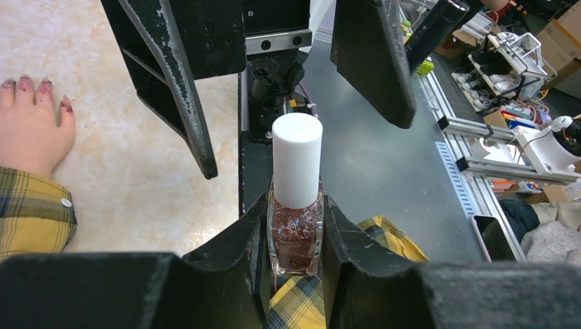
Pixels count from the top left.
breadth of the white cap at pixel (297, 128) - 1.5 centimeters
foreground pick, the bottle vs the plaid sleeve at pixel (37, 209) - The bottle
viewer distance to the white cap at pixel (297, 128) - 9.0 centimeters
